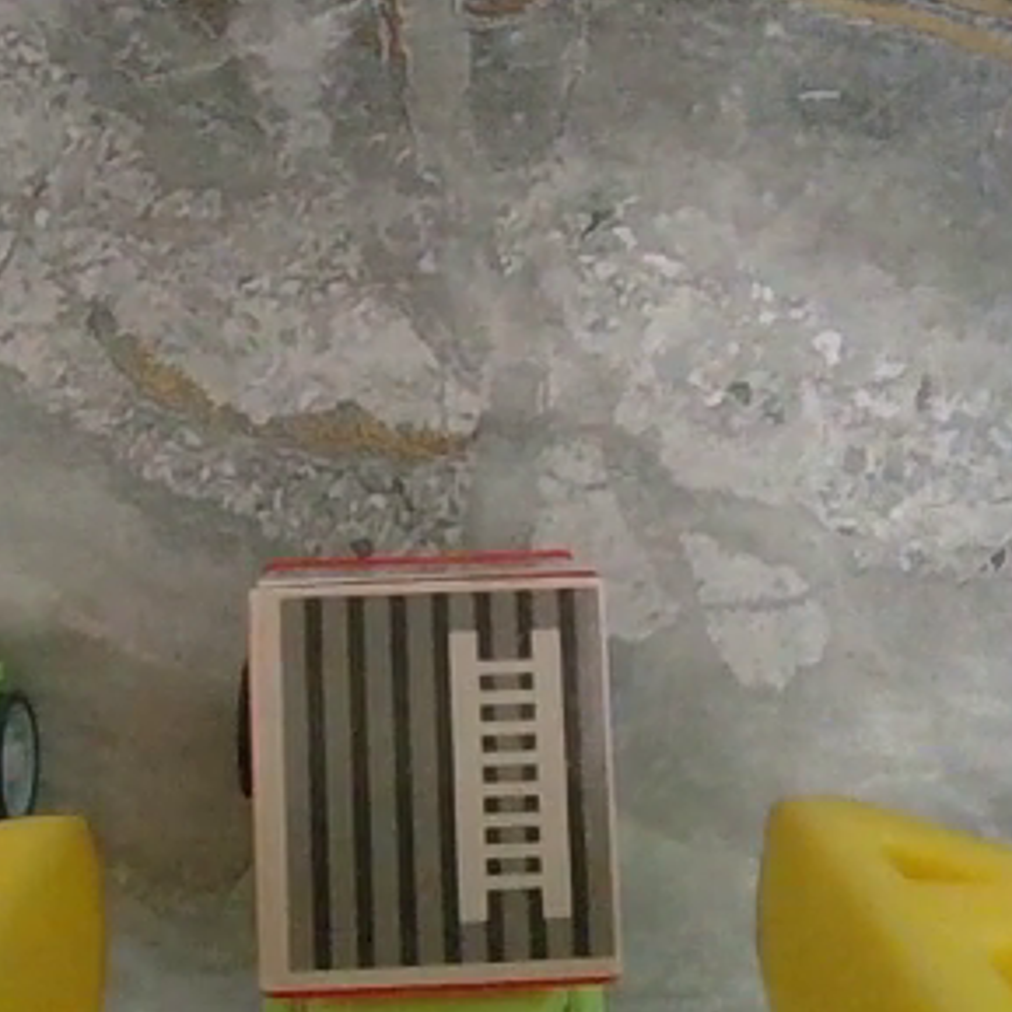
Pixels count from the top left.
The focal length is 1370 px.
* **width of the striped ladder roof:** 0.025 m
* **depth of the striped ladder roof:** 0.096 m
